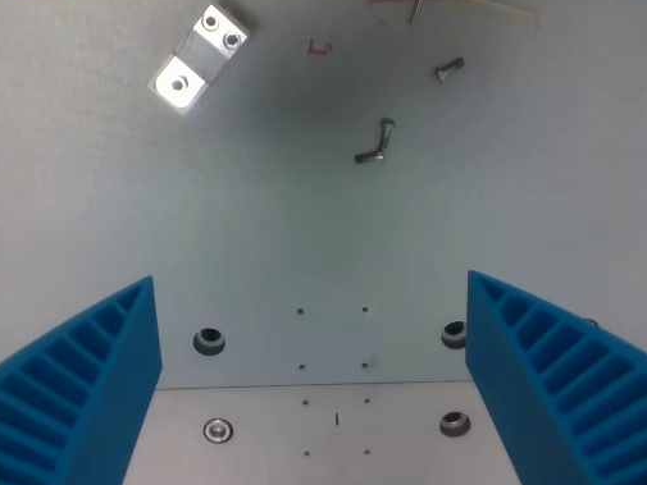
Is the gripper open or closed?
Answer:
The gripper is open.
The small metal bracket seen at (200, 58) — depth?
Answer:
about 0.281 meters
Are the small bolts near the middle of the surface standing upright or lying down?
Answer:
Lying down
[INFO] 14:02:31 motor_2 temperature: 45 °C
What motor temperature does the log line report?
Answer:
The log line reports a motor temperature of 45 °C.
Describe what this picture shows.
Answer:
Two blue ribbed gripper fingers reach over a grey metal surface with holes in it, where a shiny metal bracket and a few small screws or bolts are lying.
In this image, is the surface at (401, 242) over 0.72 meters away from the camera?
Answer:
no
